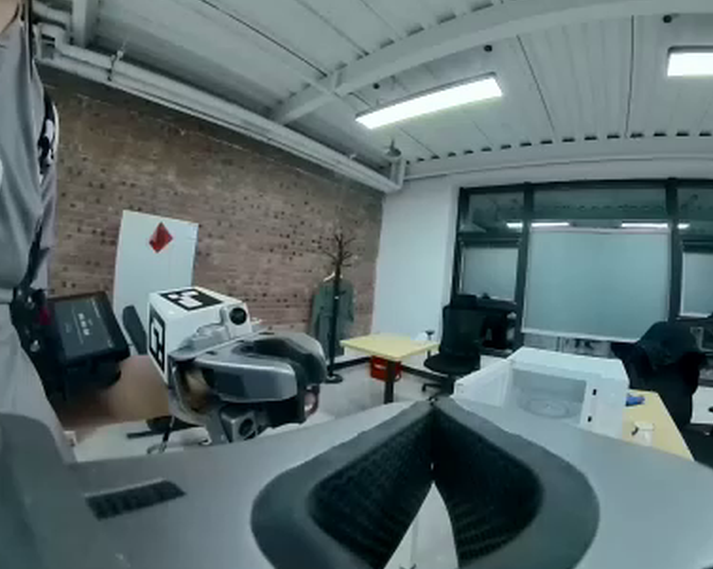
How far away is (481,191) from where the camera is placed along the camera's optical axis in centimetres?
353.1

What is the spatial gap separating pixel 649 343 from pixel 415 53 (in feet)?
7.656

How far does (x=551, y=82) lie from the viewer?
5.087 ft

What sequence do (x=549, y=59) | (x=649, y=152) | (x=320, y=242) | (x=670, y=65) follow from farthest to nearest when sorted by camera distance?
1. (x=320, y=242)
2. (x=649, y=152)
3. (x=549, y=59)
4. (x=670, y=65)

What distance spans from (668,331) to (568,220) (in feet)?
6.862

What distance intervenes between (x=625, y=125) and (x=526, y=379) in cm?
271.4

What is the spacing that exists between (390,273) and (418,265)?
494 millimetres

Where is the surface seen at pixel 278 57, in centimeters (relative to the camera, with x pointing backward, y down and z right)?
(-195.3, -177.3, -72.2)

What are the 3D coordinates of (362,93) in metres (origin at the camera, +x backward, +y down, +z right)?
(-2.323, -1.730, -0.026)

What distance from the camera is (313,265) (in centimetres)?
356.9

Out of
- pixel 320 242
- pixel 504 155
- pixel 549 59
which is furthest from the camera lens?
pixel 320 242

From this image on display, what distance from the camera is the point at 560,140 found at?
231.4cm

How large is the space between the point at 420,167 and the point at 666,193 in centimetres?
315.8

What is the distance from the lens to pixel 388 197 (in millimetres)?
4224

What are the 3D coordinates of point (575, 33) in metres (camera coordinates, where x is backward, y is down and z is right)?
(-1.029, -1.583, 1.251)

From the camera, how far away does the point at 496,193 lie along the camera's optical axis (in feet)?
11.066

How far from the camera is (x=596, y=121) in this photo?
1.800 m

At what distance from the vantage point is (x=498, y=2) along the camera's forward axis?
105.2 cm

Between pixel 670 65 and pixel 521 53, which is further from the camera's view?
pixel 521 53

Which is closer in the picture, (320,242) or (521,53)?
(521,53)

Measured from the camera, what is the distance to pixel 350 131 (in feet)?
10.310

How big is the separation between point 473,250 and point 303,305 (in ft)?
7.546
